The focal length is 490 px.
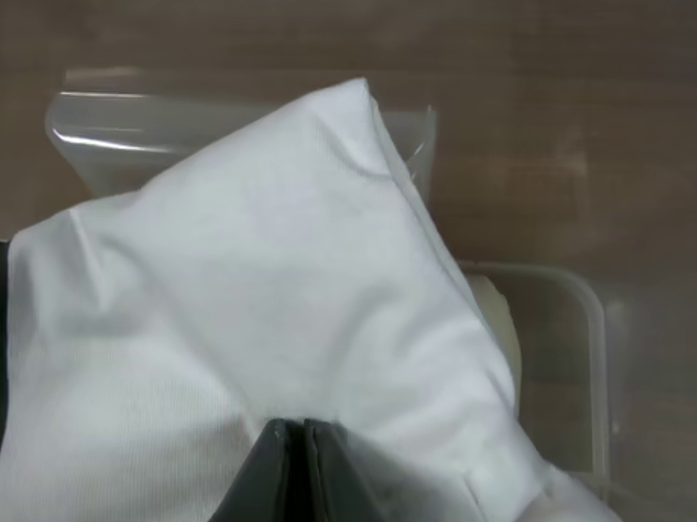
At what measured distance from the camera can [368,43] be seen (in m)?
0.234

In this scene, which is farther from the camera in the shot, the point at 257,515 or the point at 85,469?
the point at 85,469

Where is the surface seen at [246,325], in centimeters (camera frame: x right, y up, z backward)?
(-2.1, -1.3, -9.9)

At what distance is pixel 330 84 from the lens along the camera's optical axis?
8.96 inches

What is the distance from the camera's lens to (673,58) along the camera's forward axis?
0.231 metres

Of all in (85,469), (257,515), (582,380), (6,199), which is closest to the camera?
(257,515)

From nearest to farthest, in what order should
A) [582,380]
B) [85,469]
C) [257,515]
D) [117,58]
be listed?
1. [257,515]
2. [85,469]
3. [582,380]
4. [117,58]

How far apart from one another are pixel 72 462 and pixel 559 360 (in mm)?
169

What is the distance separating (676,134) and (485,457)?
19.4 centimetres

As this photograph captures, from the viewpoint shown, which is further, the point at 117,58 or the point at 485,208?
the point at 117,58

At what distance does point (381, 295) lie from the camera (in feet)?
0.317

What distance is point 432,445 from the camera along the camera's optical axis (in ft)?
0.302

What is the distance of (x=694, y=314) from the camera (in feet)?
0.652

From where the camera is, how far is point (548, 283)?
7.95 inches

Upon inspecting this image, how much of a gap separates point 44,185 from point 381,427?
0.654 feet

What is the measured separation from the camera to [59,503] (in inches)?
3.43

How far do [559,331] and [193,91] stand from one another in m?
0.190

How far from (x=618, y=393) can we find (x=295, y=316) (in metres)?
0.149

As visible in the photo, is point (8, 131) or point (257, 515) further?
point (8, 131)

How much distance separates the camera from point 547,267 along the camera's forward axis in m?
0.204

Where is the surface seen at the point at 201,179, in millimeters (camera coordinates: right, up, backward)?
(-31, 17, -102)

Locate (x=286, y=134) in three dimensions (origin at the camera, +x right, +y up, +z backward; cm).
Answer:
(-1.3, 2.6, -10.1)

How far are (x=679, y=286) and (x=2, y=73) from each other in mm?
320
